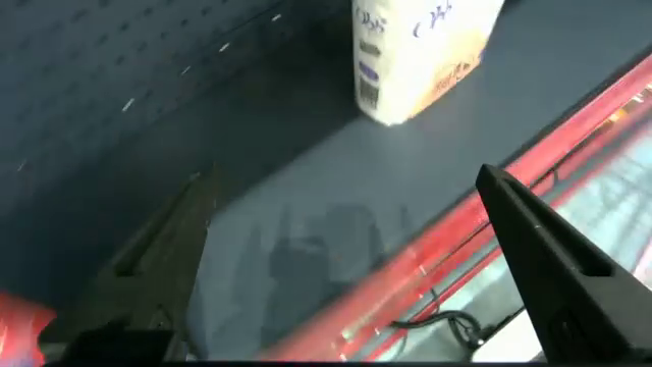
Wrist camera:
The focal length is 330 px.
For this photo, is the spot at (119, 148) or the spot at (16, 43) closer to the camera?
The spot at (16, 43)
camera to the spot at (322, 116) distance pls
14.1 in
Estimate depth: the spot at (339, 230).
11.7 in
Compute the depth of the spot at (255, 147) in camera coordinates.
14.0 in
So how far away from us is the spot at (125, 198) in this picture?
14.0 in
Please tell me the depth of the spot at (320, 208) as seen from the camera.
12.2 in
